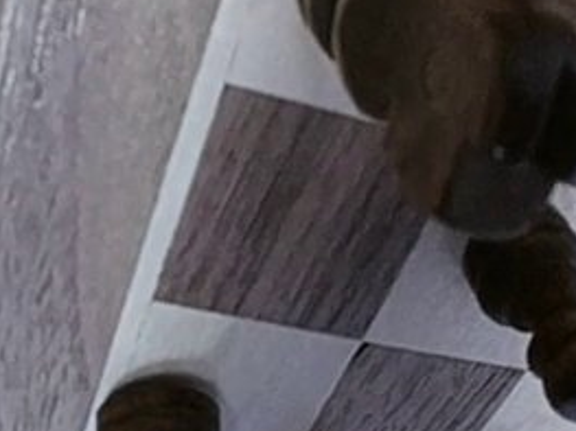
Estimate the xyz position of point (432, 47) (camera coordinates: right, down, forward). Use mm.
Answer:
(10, -11, 48)

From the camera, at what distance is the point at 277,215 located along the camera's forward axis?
0.088 m

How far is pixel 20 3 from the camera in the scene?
6.9cm

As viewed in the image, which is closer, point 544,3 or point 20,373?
point 544,3

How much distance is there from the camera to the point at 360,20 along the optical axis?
0.187 ft

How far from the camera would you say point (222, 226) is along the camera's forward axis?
0.088m

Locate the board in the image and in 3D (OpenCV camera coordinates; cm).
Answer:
[73,145], at (-2.3, -0.8, 7.9)

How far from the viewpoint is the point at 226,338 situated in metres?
0.097

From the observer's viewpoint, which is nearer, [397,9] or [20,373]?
[397,9]

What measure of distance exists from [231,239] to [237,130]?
15 millimetres

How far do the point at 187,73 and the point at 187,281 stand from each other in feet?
0.090

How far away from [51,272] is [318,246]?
0.033 m

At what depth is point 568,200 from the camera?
94 millimetres

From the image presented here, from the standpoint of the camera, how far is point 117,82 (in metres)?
0.075

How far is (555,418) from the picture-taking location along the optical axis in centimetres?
12.0

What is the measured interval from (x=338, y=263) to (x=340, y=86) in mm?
24

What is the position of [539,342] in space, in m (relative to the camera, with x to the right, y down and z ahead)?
(0.029, 0.014, 0.080)

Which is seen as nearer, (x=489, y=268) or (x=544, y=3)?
(x=544, y=3)
